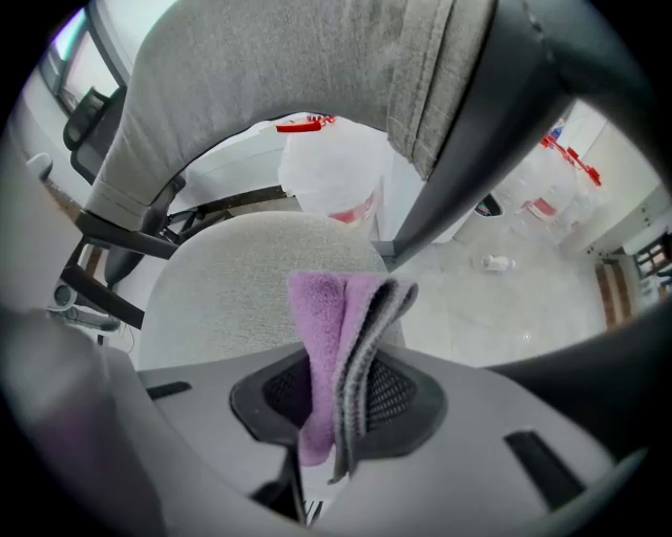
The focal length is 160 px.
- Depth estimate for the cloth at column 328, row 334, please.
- Somewhere near 0.082 m.
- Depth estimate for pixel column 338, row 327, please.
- Somewhere near 0.083 m.
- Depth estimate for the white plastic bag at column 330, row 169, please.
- Somewhere near 0.352 m.
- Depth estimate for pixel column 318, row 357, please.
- Somewhere near 0.080 m.
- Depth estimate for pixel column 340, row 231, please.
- Somewhere near 0.188 m.
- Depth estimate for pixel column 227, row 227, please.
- Somewhere near 0.224 m.
